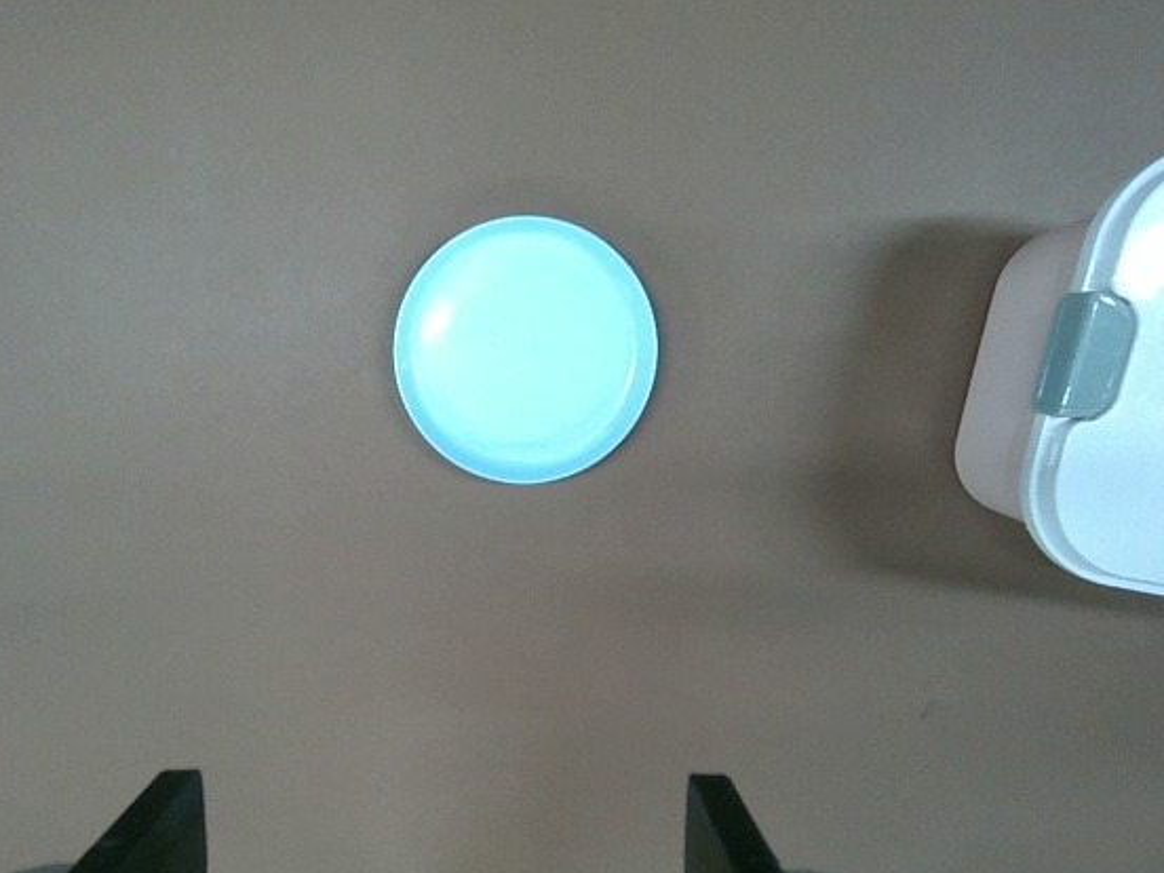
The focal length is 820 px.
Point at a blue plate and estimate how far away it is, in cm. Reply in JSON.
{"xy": [524, 323], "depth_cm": 58.6}
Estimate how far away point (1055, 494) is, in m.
0.44
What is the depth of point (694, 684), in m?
0.63
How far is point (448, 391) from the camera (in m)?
0.60
